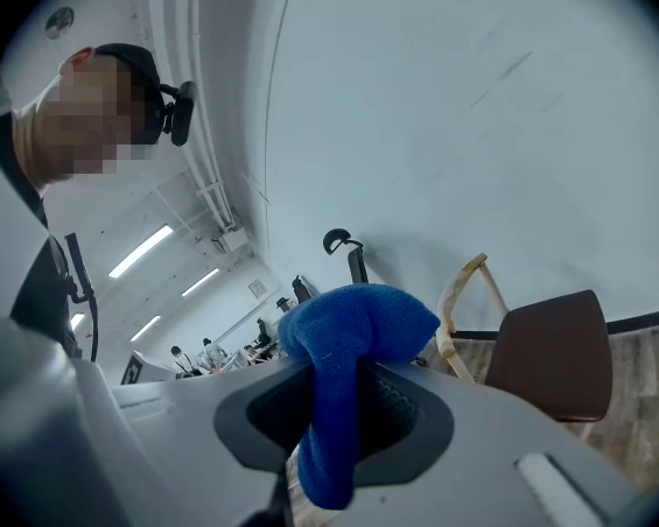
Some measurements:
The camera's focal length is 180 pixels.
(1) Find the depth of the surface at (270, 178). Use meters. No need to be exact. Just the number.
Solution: 1.7
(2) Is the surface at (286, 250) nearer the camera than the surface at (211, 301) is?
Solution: yes
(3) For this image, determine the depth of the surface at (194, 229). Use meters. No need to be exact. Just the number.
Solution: 3.1
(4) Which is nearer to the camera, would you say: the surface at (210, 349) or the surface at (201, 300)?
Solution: surface at (210, 349)
